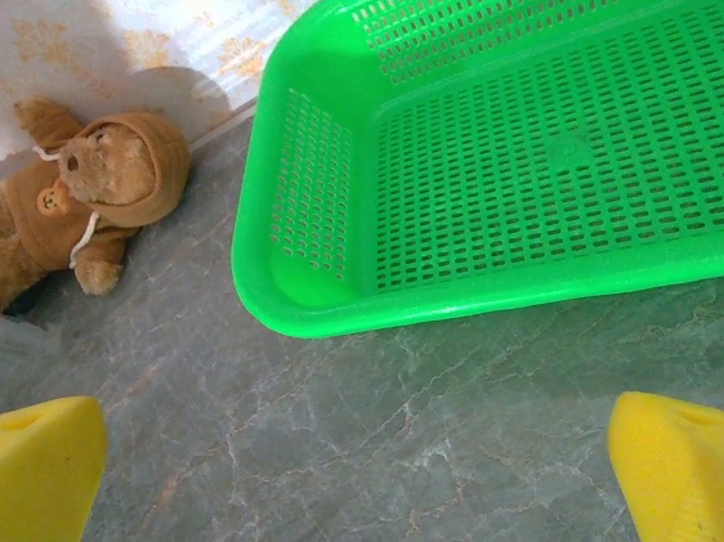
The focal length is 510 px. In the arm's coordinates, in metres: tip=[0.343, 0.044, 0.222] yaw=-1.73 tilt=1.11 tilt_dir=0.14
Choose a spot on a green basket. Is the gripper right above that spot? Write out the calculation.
Green basket: pixel (510, 120)
Where the gripper would land: (568, 499)
Error right in the image: about 0.015 m, after correcting for the viewing angle (in raw pixels, the point is left of the landing spot)
Error up in the image: about 0.235 m
Image right, in the arm's axes = (cos(yaw), sin(yaw)) = (cos(-1.73), sin(-1.73)) = (-0.159, -0.987)
Image up, in the arm's axes = (-sin(yaw), cos(yaw)) = (0.987, -0.159)
Move = error right * image right + error up * image up = 0.015 * (-0.159, -0.987) + 0.235 * (0.987, -0.159) = (0.230, -0.052) m
Goal = tip + move = (0.343, 0.044) + (0.230, -0.052) = (0.573, -0.008) m
Distance to move = sqrt(0.230^2 + (-0.052)^2) = 0.236 m
Lined up (within 0.02 m)? 0.236 >= 0.02, so no
